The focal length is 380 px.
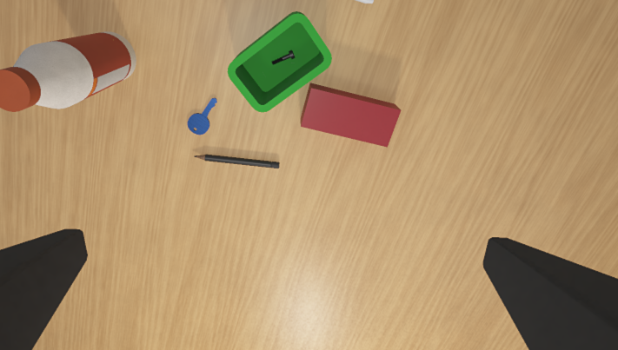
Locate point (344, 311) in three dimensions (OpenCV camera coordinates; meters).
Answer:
(0.052, 0.204, 0.584)

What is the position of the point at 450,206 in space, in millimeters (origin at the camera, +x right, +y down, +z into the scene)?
(185, 41, 514)

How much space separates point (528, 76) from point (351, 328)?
1.387 ft

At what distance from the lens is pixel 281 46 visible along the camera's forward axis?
16.28 inches

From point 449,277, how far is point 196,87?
0.434 m

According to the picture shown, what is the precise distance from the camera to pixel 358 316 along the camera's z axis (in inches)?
23.21

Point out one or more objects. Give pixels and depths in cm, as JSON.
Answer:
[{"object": "block", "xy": [348, 115], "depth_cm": 42.4}, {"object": "pen", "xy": [239, 161], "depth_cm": 46.3}, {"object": "bolt", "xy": [284, 57], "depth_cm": 41.2}, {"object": "key", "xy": [201, 119], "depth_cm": 44.4}, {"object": "bottle", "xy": [63, 72], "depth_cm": 28.8}]

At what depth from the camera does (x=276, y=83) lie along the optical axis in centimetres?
43.1

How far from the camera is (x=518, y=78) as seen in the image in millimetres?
446

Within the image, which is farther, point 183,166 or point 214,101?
point 183,166

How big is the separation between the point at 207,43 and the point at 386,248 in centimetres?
35.3

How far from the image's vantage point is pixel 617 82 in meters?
0.454

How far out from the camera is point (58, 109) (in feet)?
1.420

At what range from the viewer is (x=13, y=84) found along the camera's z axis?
255 millimetres

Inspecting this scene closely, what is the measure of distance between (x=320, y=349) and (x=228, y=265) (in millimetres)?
213

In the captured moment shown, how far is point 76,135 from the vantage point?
17.62 inches
